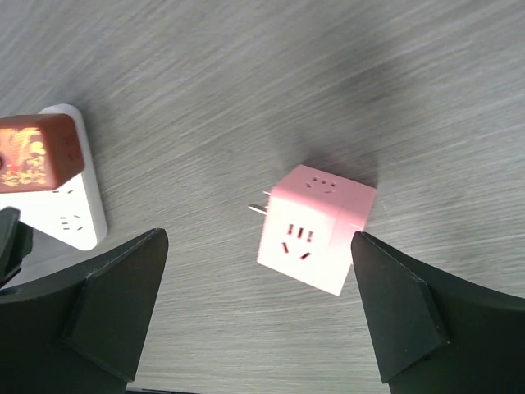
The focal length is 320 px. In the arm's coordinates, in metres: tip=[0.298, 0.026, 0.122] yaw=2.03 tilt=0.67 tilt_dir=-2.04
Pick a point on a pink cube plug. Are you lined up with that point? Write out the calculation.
Pink cube plug: at (316, 226)
Spot straight below the gripper: (294, 201)
Error right in the image ≈ 0.014 m
Error up in the image ≈ -0.012 m
Image right, in the arm's axes = (cos(yaw), sin(yaw)) = (cos(2.03), sin(2.03)) = (-0.443, 0.896)
Image up, in the arm's axes = (-sin(yaw), cos(yaw)) = (-0.896, -0.443)
Move = error right * image right + error up * image up = 0.014 * (-0.443, 0.896) + (-0.012) * (-0.896, -0.443) = (0.005, 0.018) m
Target = tip + move = (0.298, 0.026) + (0.005, 0.018) = (0.303, 0.044) m
Length of the move = sqrt(0.005^2 + 0.018^2) = 0.019 m
Lined up (within 0.02 m)? 0.019 < 0.02, so yes
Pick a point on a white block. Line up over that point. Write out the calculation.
White block: at (72, 212)
Spot straight below the gripper: (294, 201)
Error right in the image ≈ -0.247 m
Error up in the image ≈ -0.062 m
Image right, in the arm's axes = (cos(yaw), sin(yaw)) = (cos(2.03), sin(2.03)) = (-0.443, 0.896)
Image up, in the arm's axes = (-sin(yaw), cos(yaw)) = (-0.896, -0.443)
Move = error right * image right + error up * image up = -0.247 * (-0.443, 0.896) + (-0.062) * (-0.896, -0.443) = (0.165, -0.194) m
Target = tip + move = (0.298, 0.026) + (0.165, -0.194) = (0.463, -0.168) m
Length of the move = sqrt(0.165^2 + (-0.194)^2) = 0.255 m
Already lined up (within 0.02 m)? 0.255 >= 0.02, so no
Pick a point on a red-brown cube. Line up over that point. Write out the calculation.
Red-brown cube: at (37, 151)
Spot straight below the gripper: (294, 201)
Error right in the image ≈ -0.202 m
Error up in the image ≈ 0.015 m
Image right, in the arm's axes = (cos(yaw), sin(yaw)) = (cos(2.03), sin(2.03)) = (-0.443, 0.896)
Image up, in the arm's axes = (-sin(yaw), cos(yaw)) = (-0.896, -0.443)
Move = error right * image right + error up * image up = -0.202 * (-0.443, 0.896) + 0.015 * (-0.896, -0.443) = (0.076, -0.188) m
Target = tip + move = (0.298, 0.026) + (0.076, -0.188) = (0.374, -0.162) m
Length of the move = sqrt(0.076^2 + (-0.188)^2) = 0.203 m
Already lined up (within 0.02 m)? 0.203 >= 0.02, so no
